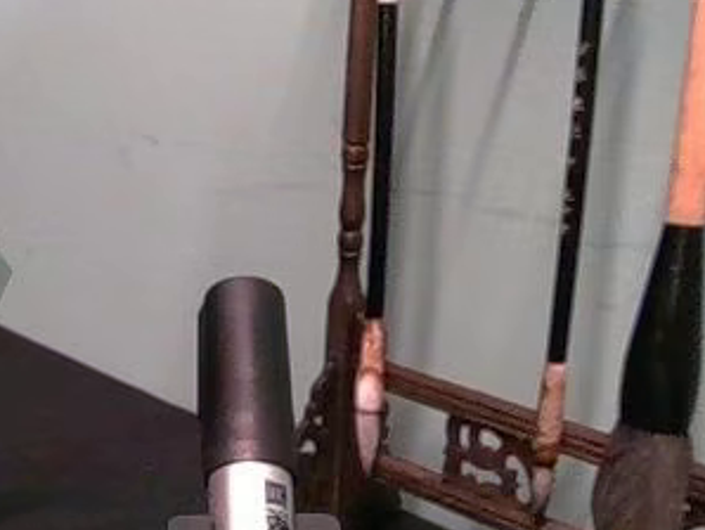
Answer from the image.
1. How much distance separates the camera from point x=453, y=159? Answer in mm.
465 mm
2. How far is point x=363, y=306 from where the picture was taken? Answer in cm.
42.8 cm
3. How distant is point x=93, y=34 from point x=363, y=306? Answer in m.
0.320 m
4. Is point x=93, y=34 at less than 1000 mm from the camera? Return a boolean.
true
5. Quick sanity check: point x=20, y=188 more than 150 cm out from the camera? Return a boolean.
false
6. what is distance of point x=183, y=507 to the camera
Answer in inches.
19.8 in
